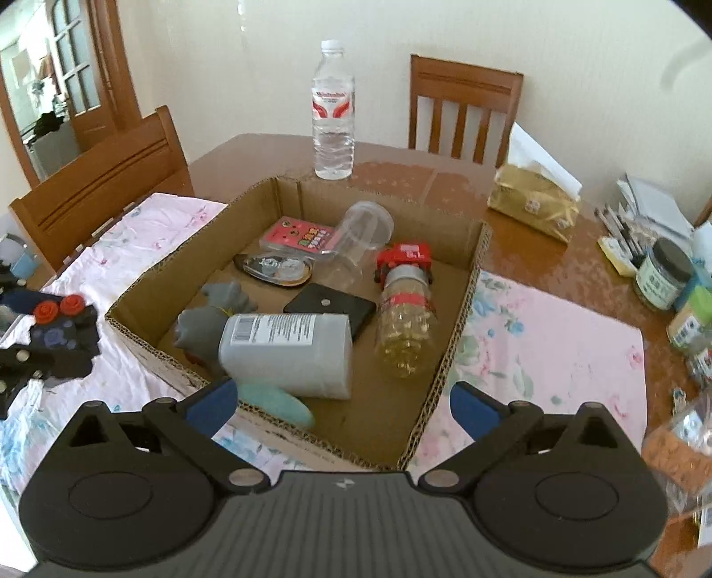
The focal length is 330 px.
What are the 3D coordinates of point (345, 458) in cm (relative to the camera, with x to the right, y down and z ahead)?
(0.1, 7.5, 15.0)

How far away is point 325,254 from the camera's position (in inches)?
11.24

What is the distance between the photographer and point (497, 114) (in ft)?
2.953

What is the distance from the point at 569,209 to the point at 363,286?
0.296 meters

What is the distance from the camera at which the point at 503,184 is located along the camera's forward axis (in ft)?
1.296

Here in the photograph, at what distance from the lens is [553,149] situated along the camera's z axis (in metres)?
0.924

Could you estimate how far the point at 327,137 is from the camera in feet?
1.455

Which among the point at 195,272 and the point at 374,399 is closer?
the point at 374,399

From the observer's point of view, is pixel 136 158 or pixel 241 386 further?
pixel 136 158

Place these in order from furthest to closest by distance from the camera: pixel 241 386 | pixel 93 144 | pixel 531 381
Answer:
pixel 93 144, pixel 531 381, pixel 241 386

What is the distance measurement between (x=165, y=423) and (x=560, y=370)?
12.18 inches

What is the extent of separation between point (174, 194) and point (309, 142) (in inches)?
11.31

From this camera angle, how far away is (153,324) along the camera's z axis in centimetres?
27.2

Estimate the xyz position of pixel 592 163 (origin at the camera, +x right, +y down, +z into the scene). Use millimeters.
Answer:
(905, -517, 876)

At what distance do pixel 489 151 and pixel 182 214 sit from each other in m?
1.027

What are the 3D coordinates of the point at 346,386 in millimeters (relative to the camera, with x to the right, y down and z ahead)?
(1, 53, 213)

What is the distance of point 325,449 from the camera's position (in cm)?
15.3

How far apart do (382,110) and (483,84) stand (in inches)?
16.33

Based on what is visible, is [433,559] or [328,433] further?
[328,433]

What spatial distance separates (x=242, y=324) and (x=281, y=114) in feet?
4.583

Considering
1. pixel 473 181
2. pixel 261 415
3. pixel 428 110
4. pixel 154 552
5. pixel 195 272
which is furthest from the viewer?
pixel 428 110

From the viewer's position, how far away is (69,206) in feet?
1.434

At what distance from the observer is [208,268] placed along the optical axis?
1.053ft
